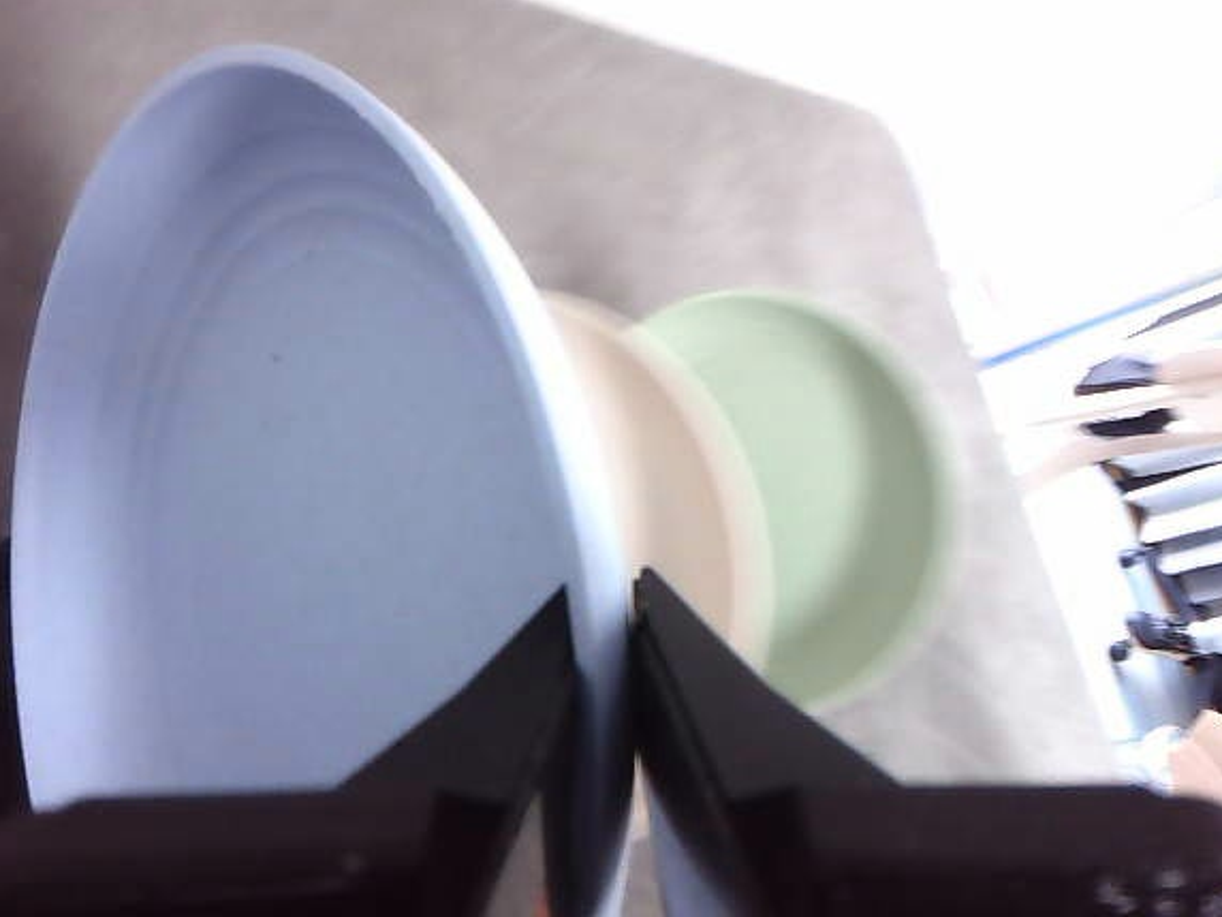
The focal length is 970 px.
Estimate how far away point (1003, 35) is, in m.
0.811
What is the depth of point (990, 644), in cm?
77.5
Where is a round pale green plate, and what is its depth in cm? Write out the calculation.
Position in the image: (819, 402)
Opposite edges: (758, 292), (889, 658)
Span in pixels = sqrt((889 - 758)**2 + (658 - 292)**2) = 389 px
Actual span ~ 16.9 cm
Distance = focal length * actual span / span in pixels = 970 * 16.9 / 389 = 42.1 cm
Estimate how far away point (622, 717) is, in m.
0.109
